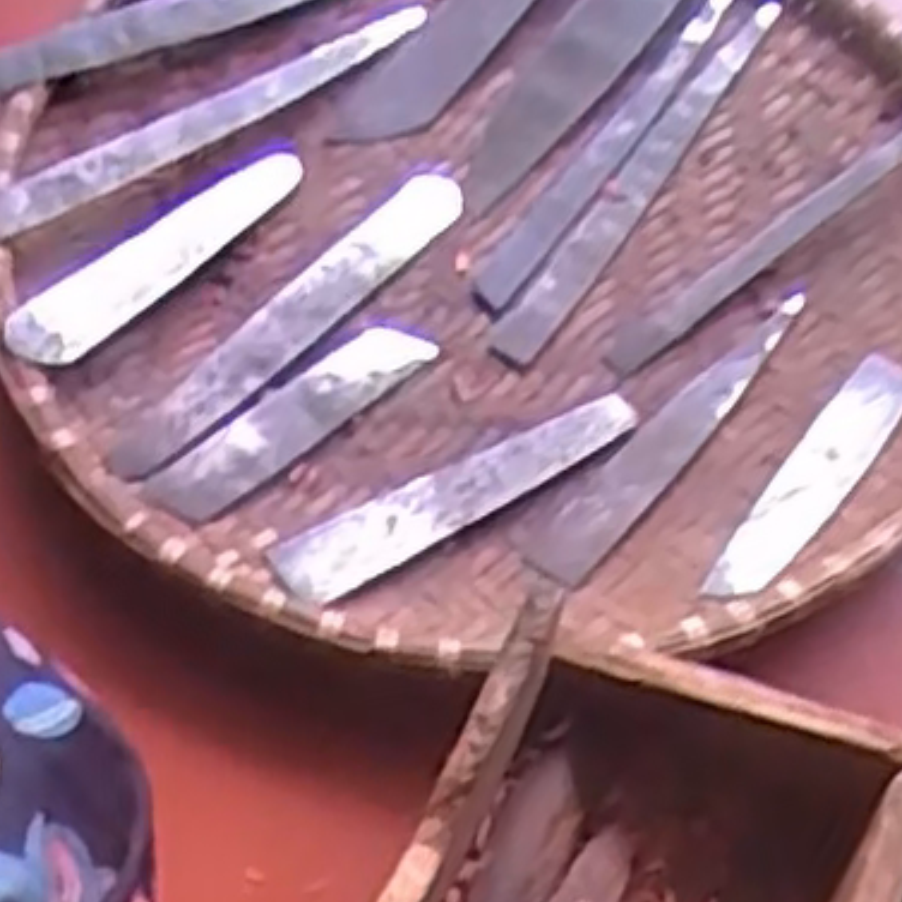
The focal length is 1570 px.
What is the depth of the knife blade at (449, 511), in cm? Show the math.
Opposite edges: (283, 584), (634, 408)
True span ≈ 12.5 cm
Apparent span = √((634 - 283)² + (584 - 408)²) = 393 px
Depth = focal length · true span / apparent span = 1570 · 12.5 / 393 = 49.9 cm
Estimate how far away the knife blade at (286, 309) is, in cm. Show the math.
Opposite edges: (113, 473), (456, 182)
True span ≈ 15.1 cm
Apparent span = √((456 - 113)² + (473 - 182)²) = 450 px
Depth = focal length · true span / apparent span = 1570 · 15.1 / 450 = 52.7 cm
